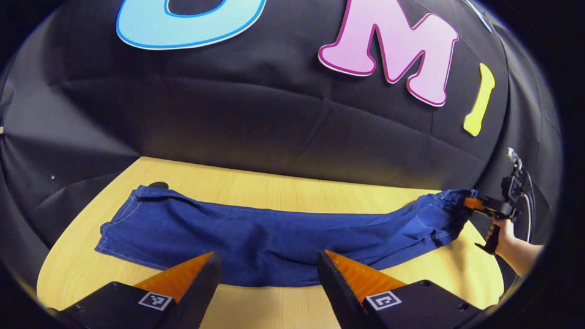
* **measured depth of the spot at (216, 66):** 26.0 cm
* **the spot at (284, 72) camera range:** 28.3 cm
* **estimated depth of the spot at (299, 182):** 45.2 cm
